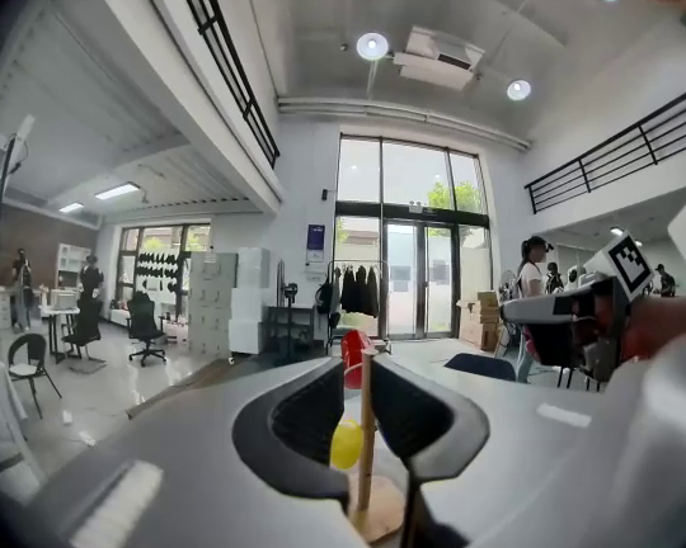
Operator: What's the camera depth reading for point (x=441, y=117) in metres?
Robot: ~3.08 m
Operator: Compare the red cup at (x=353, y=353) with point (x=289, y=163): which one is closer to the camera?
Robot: the red cup at (x=353, y=353)
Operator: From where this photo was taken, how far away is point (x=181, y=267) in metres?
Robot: ~3.54 m
